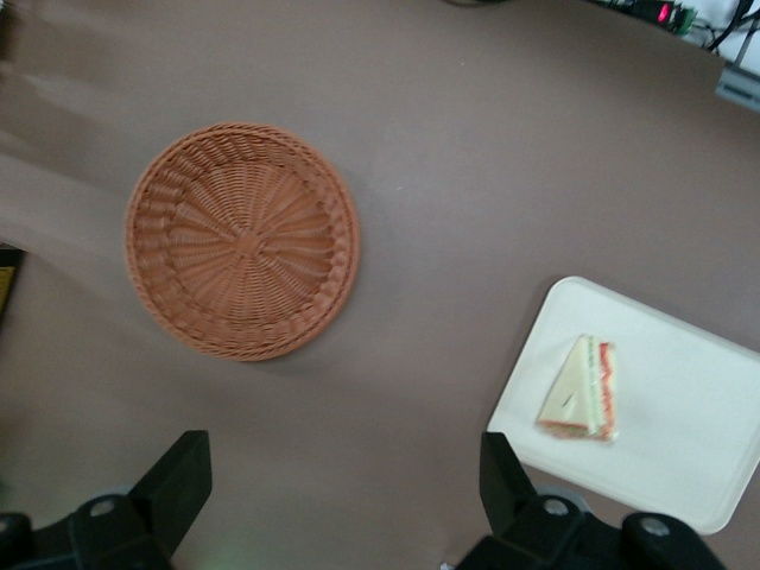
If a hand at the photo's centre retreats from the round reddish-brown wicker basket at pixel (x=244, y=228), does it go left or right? Right.
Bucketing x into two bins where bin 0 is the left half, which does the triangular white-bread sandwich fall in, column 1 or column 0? Column 1.
